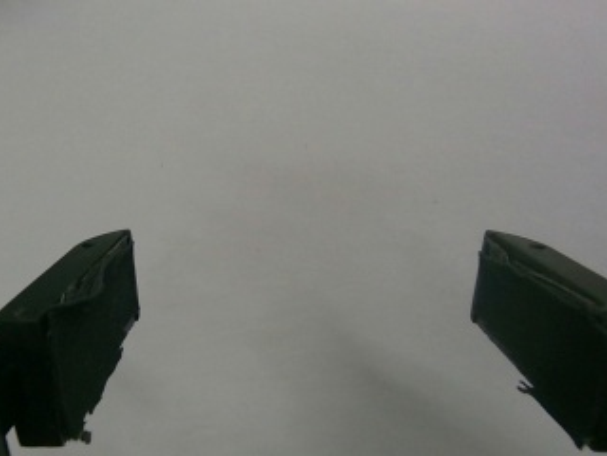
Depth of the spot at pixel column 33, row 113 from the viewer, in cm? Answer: Around 19.5 cm
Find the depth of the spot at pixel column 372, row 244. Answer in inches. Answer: Around 6.2 in
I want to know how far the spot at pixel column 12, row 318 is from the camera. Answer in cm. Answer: Around 5.8 cm
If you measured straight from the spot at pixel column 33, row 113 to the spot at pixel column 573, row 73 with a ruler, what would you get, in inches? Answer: Around 10.8 in
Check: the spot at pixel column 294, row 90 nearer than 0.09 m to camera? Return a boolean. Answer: False
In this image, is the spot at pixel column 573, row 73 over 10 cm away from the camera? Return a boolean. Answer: True
